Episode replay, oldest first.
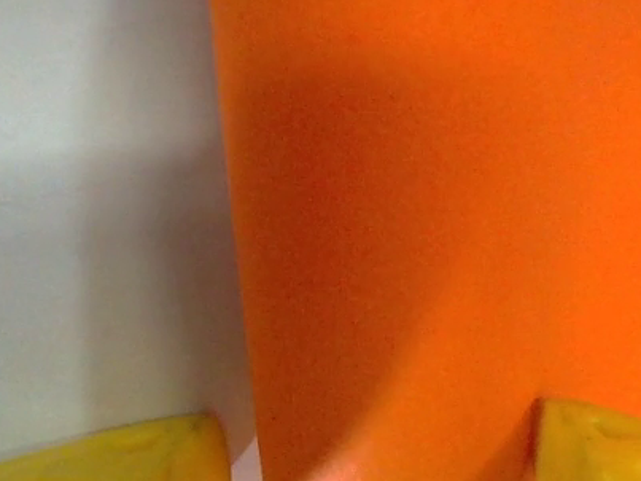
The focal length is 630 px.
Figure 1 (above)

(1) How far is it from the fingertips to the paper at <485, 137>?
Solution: 0.05 m
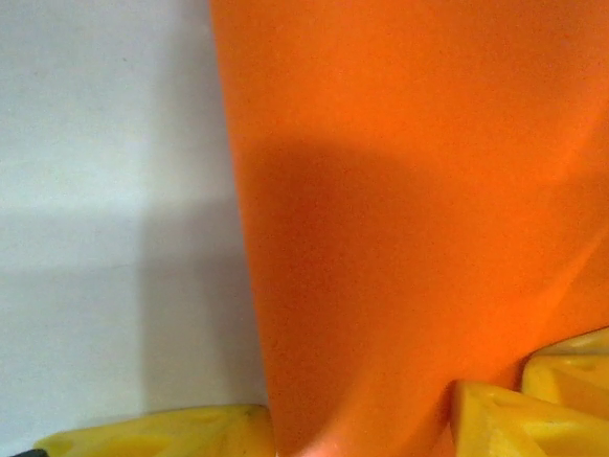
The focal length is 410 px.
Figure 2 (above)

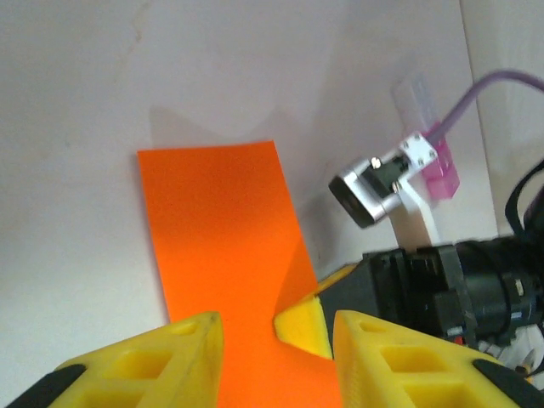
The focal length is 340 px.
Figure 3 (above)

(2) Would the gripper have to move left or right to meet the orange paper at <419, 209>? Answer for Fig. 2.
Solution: Right
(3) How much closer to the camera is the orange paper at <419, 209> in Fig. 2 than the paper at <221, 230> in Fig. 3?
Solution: 0.13 m
